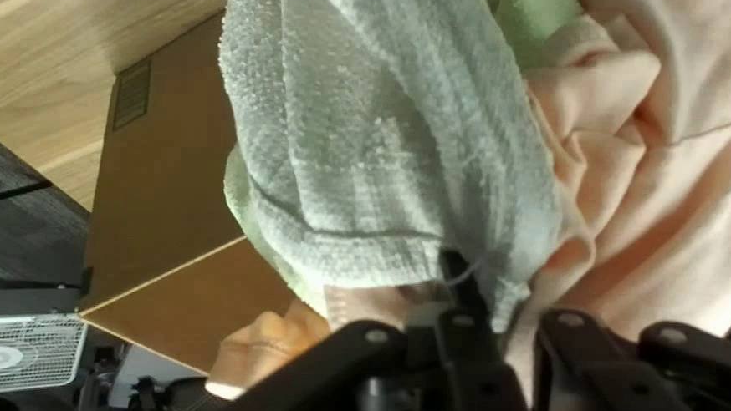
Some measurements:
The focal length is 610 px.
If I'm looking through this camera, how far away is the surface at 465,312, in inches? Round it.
5 inches
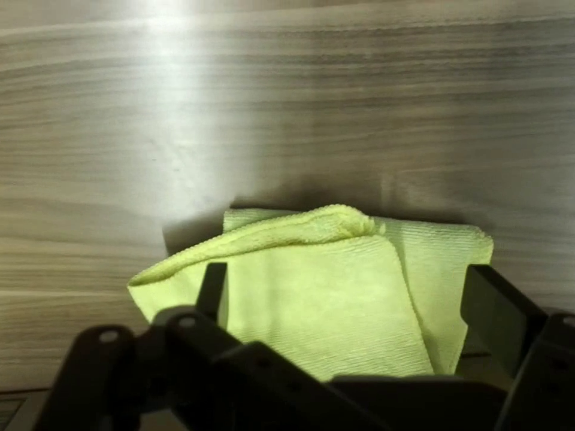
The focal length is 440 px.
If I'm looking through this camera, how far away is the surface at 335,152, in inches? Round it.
10 inches
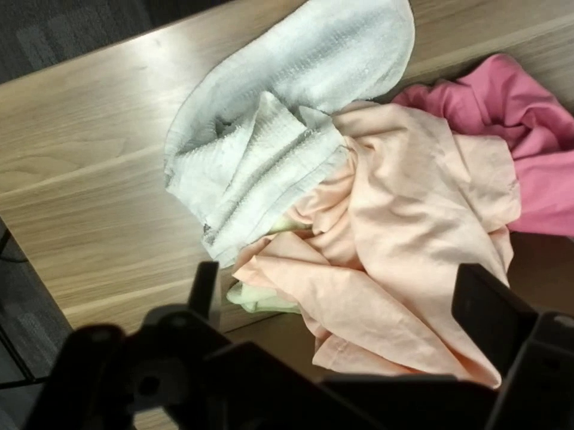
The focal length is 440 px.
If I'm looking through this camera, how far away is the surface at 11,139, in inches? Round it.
18 inches
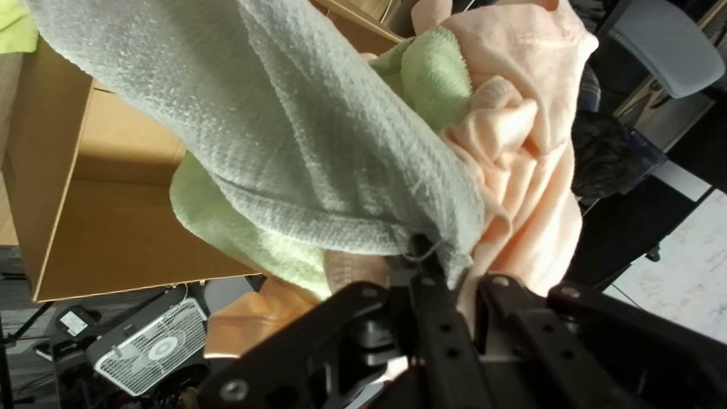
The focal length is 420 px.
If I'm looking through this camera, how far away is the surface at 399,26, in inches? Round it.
36 inches
